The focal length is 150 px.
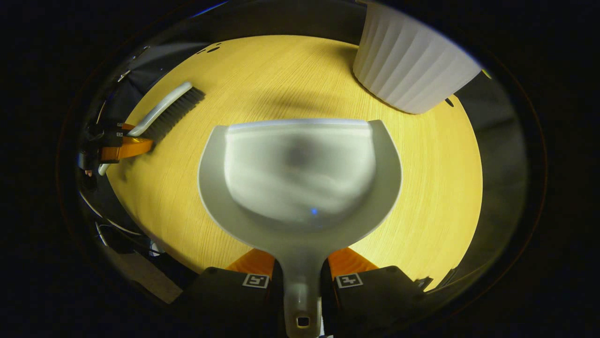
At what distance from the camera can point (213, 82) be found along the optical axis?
0.657 ft

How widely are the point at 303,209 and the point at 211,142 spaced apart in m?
0.135

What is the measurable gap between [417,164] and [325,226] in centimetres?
16.4

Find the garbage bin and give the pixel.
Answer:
(412, 70)

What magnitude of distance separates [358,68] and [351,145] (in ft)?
0.534

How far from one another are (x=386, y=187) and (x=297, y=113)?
0.148 meters

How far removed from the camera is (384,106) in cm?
19.1

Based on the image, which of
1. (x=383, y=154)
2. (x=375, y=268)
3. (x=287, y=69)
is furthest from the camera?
(x=287, y=69)

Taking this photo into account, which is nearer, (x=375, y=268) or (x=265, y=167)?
(x=375, y=268)

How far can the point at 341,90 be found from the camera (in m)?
0.195

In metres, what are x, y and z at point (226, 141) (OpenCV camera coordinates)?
(-0.094, -0.044, 0.168)

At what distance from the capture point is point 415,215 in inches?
6.06

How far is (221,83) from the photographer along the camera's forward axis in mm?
199

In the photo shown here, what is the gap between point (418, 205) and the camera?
0.514ft

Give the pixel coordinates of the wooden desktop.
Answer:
(436, 188)

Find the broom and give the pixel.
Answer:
(164,110)

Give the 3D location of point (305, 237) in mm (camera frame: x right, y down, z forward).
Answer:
(5, 69, 128)

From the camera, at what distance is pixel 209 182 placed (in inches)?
5.37

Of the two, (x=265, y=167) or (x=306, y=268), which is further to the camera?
(x=265, y=167)

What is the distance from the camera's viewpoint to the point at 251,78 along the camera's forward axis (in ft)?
0.658

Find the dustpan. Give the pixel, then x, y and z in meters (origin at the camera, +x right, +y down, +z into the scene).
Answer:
(300,173), at (-0.001, 0.002, 0.161)
